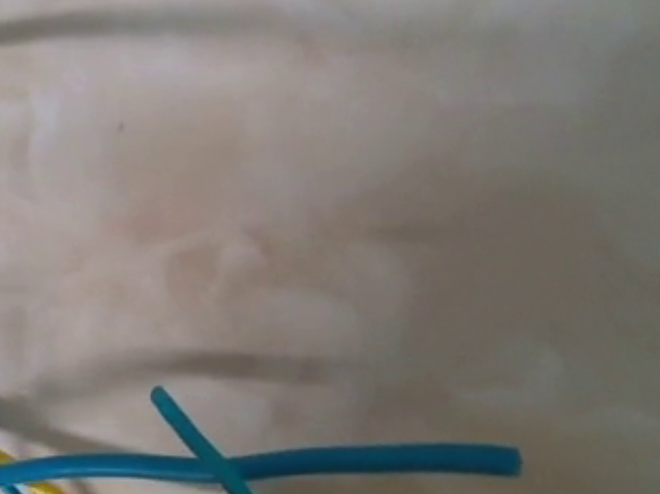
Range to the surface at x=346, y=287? I'd say 10.7 centimetres.
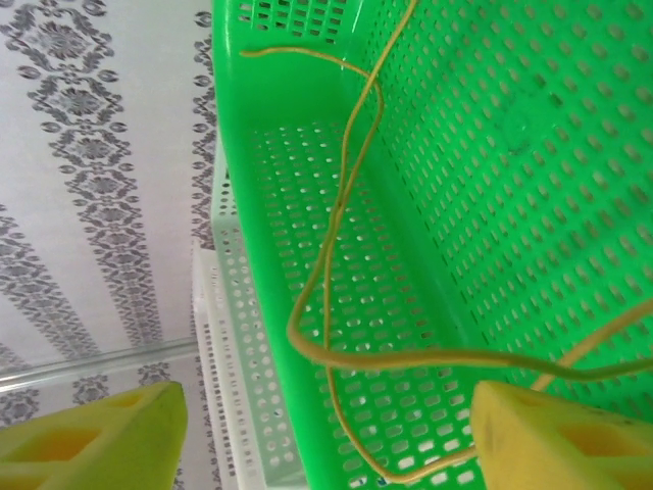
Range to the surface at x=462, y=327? I'd say 21.5 centimetres.
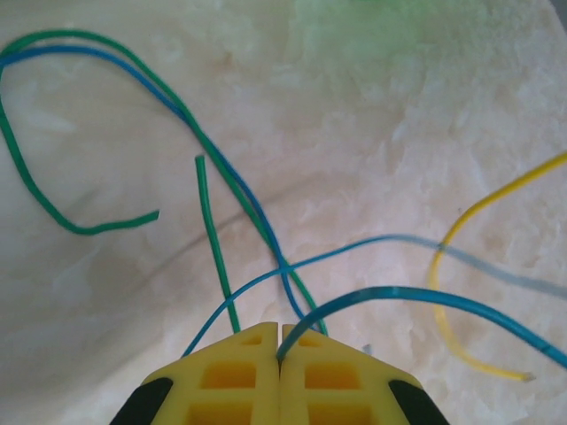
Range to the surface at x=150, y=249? I'd say 14.5 centimetres.
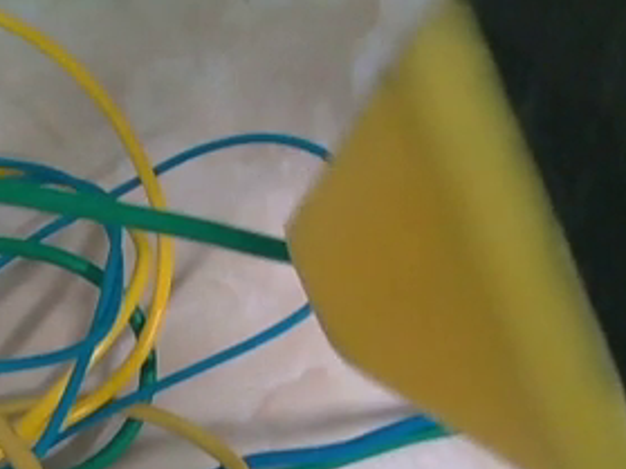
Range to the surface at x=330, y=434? I'd say 17.5 centimetres.
